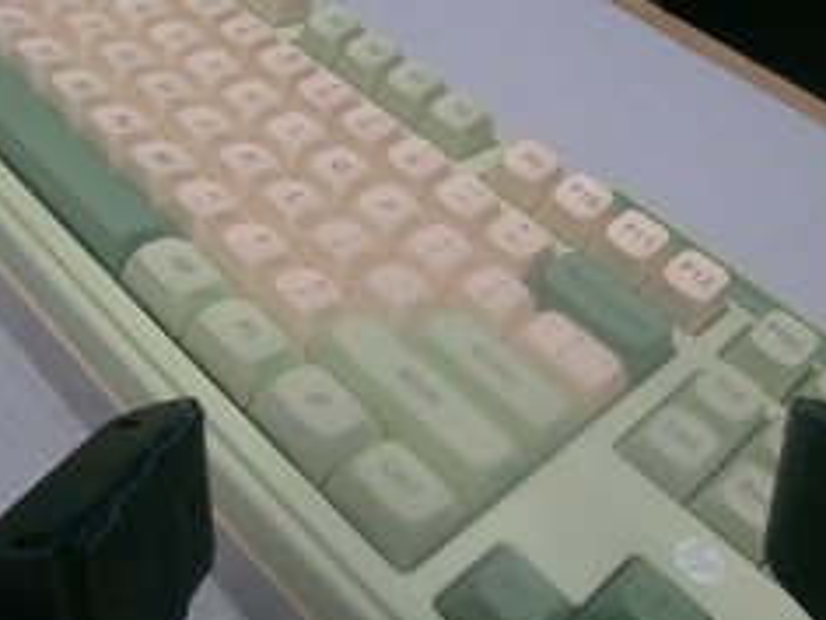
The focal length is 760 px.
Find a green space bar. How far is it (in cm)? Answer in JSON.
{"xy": [106, 218], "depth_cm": 17.1}
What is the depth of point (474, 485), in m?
0.148
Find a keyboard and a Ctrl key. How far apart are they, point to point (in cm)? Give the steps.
Keyboard: at (495, 376), depth ~ 16.4 cm
Ctrl key: at (390, 499), depth ~ 14.0 cm
Offset in the image plane ~ 3.2 cm
Depth offset = 16.4 - 14.0 = 2.4 cm
Distance = sqrt(offset in the image plane**2 + depth offset**2) = sqrt(3.2**2 + 2.4**2) = 4.0 cm
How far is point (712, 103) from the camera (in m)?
0.373
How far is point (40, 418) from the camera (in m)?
0.166
